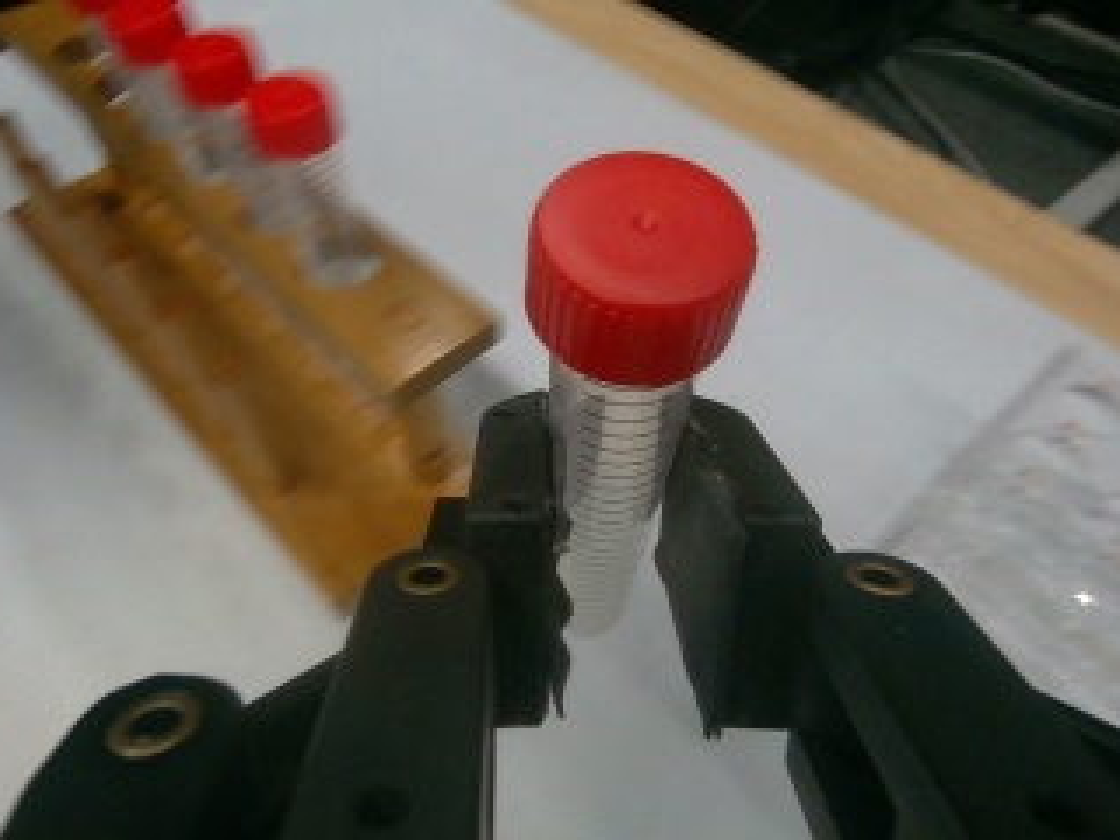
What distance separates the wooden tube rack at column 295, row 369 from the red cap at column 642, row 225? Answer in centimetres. Roughly 23.4 centimeters
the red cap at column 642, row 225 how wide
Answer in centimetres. Roughly 1.7 centimeters
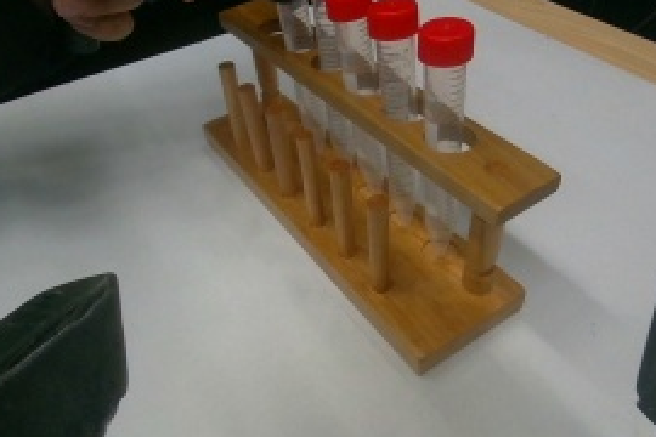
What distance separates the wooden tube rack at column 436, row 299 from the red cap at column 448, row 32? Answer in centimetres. Roughly 12.1 centimeters
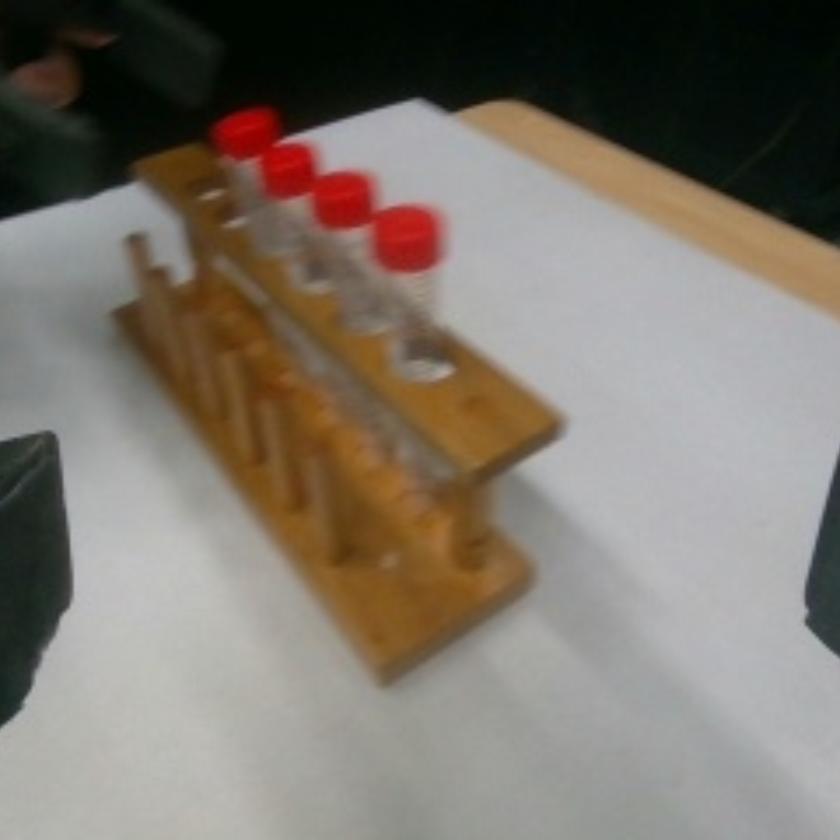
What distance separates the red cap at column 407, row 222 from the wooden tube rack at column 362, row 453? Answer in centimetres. Roughly 12.1 centimeters
